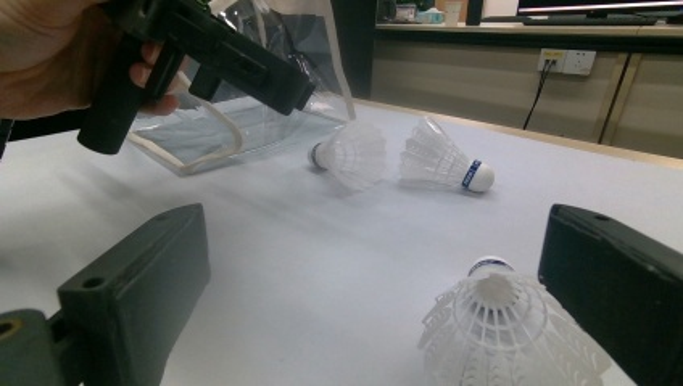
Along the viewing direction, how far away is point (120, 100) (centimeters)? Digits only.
23.2
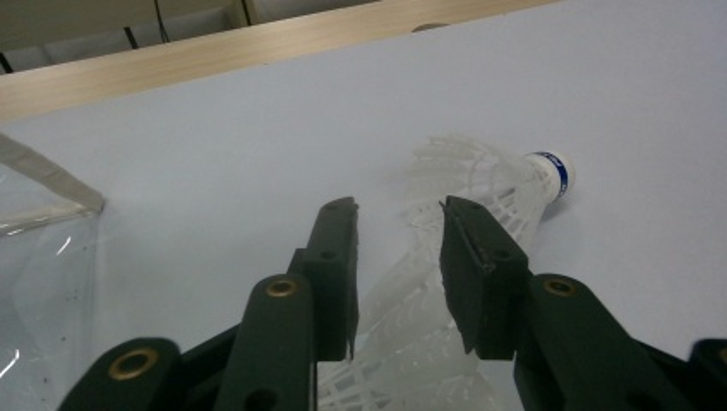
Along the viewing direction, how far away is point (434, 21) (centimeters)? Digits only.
34.3
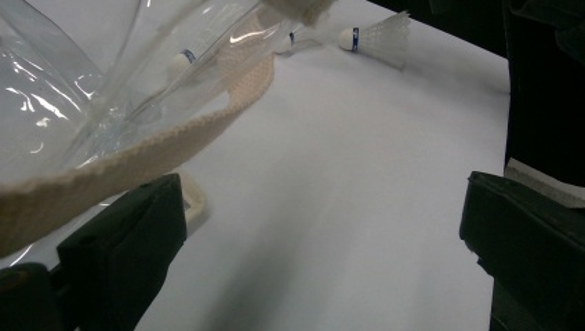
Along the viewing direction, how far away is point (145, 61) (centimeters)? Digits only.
25.9
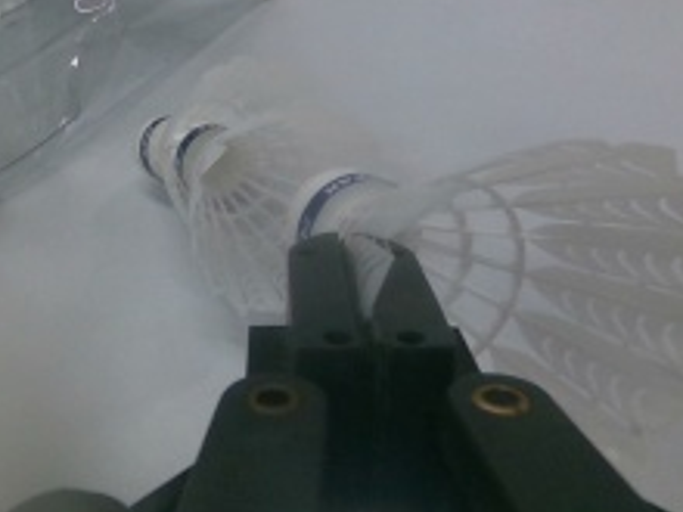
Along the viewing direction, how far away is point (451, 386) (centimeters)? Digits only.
7.5
